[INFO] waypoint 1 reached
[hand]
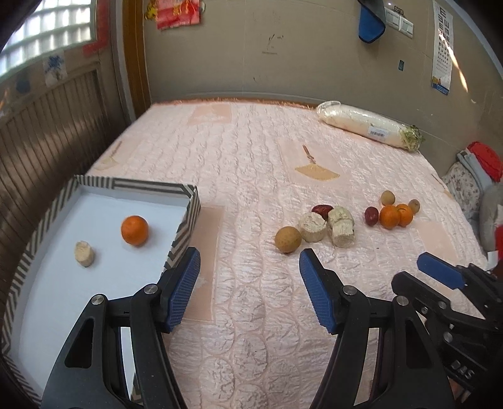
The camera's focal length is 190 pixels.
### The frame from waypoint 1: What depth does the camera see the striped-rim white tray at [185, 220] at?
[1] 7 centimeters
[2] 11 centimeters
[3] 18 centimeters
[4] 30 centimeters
3

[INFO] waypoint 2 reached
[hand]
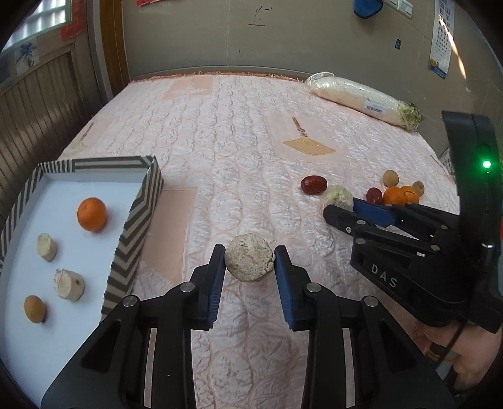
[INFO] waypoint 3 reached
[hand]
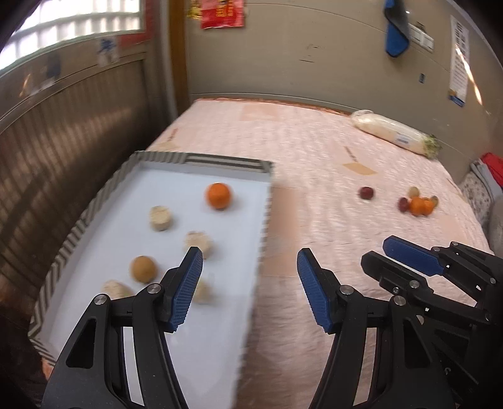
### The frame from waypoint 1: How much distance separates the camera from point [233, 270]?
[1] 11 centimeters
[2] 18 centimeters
2

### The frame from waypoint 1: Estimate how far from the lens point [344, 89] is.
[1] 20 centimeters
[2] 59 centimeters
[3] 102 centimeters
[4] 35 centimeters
2

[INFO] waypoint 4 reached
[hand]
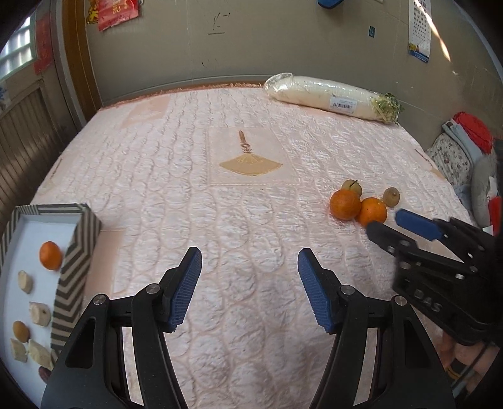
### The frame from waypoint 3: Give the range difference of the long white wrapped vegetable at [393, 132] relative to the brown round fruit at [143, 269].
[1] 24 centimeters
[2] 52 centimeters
1

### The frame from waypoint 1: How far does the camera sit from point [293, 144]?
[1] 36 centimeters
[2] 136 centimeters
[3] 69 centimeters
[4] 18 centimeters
1

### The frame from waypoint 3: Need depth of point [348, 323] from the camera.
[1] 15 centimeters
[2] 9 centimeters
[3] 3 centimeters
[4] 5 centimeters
4

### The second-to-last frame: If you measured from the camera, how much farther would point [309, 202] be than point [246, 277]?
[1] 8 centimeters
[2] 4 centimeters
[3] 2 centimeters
1

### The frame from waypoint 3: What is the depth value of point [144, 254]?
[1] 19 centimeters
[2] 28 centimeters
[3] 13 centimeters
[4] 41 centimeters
1

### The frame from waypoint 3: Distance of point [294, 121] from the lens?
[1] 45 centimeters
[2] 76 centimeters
1

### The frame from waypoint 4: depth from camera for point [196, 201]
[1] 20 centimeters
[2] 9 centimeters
1

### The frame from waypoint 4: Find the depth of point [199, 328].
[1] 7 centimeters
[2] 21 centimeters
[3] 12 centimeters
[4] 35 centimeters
3

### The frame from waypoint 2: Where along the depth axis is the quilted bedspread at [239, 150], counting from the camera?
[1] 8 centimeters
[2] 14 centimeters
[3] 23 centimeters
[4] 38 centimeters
3

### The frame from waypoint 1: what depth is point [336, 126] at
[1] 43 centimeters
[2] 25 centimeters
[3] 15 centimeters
1

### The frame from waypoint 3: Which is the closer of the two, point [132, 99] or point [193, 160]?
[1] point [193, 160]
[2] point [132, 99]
1

